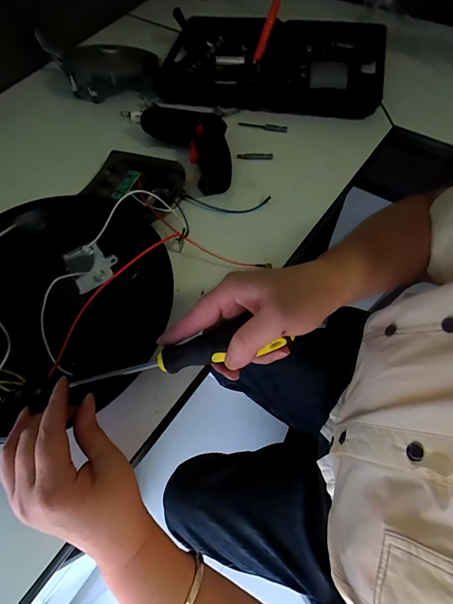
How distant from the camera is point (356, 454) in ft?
0.837

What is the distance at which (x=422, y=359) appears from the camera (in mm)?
233

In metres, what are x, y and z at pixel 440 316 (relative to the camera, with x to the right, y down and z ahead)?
(0.161, 0.011, 0.235)

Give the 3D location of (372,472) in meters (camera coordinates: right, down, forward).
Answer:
(0.113, 0.132, 0.241)

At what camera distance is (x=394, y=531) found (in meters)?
0.202

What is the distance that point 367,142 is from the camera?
1.420 ft

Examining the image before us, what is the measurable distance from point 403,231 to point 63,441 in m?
0.327

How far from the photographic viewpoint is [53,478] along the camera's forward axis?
0.194m

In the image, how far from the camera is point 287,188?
0.403m

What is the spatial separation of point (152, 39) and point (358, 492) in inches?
31.32

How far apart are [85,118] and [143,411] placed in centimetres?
49.5

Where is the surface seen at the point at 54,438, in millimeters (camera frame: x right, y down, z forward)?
(-114, 90, 207)

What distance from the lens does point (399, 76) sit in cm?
51.8

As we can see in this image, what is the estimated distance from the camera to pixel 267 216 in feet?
1.262

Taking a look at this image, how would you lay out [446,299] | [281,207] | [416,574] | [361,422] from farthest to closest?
1. [281,207]
2. [361,422]
3. [446,299]
4. [416,574]

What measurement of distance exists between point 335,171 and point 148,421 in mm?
374

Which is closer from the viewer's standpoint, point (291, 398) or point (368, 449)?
point (368, 449)

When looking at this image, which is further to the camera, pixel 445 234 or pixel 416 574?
pixel 445 234

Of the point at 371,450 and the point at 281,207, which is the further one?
the point at 281,207

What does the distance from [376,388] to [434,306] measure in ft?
0.265

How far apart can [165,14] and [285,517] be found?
88.5cm

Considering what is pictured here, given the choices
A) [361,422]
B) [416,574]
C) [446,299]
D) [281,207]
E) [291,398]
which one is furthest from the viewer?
[291,398]

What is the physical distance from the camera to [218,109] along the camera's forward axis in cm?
47.0
